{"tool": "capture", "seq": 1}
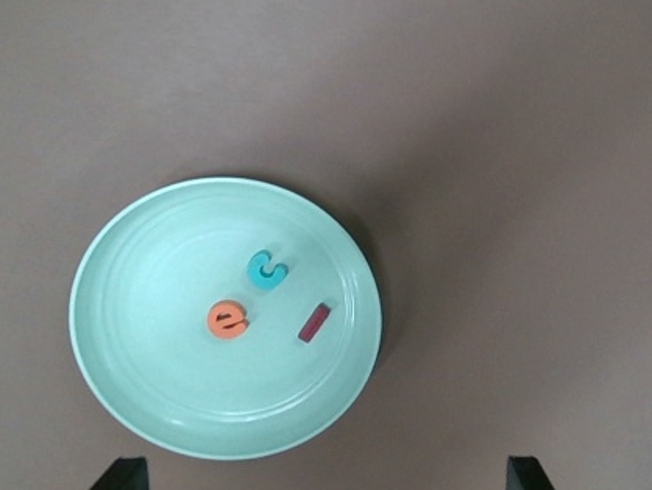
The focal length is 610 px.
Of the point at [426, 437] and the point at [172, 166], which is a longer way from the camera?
the point at [426, 437]
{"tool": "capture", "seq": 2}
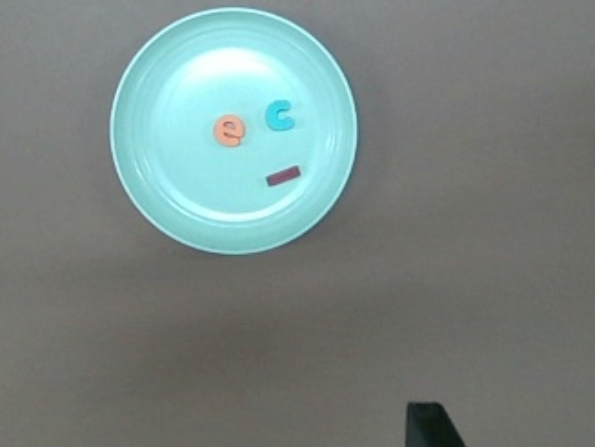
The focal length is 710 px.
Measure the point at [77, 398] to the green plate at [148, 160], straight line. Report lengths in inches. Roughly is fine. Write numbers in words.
nine inches
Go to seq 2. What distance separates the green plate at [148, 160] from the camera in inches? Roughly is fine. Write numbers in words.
twenty-two inches
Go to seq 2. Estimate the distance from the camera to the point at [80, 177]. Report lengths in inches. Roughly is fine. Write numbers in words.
twenty-three inches
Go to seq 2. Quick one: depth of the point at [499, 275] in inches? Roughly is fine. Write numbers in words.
twenty-four inches
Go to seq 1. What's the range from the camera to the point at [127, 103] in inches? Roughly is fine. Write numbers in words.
fifteen inches
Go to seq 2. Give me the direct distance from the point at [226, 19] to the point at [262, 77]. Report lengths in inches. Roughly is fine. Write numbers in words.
two inches
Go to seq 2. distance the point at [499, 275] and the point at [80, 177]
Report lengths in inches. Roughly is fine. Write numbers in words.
fourteen inches
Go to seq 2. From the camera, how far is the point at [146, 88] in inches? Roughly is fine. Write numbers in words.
twenty-two inches
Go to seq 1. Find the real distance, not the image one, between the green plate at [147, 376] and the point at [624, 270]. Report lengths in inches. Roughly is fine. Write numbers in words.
fourteen inches
